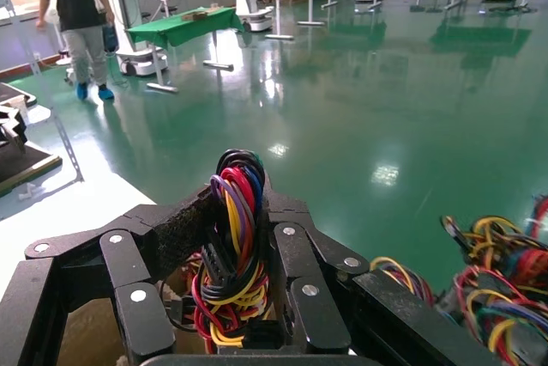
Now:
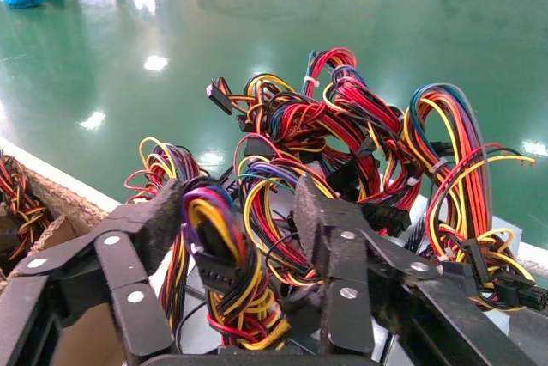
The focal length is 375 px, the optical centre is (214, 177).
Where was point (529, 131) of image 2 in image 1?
out of view
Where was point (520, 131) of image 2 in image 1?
out of view
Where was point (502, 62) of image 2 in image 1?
out of view
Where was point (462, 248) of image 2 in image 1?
out of view
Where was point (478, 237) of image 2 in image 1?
out of view
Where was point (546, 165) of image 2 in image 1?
out of view
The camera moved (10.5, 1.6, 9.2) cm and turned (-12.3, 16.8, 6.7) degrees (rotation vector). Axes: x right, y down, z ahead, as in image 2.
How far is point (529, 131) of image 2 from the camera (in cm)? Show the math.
In image 1: out of view, so can't triangulate
Depth ≈ 165.1 cm
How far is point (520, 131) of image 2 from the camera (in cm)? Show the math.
In image 1: out of view, so can't triangulate
Depth ≈ 165.7 cm
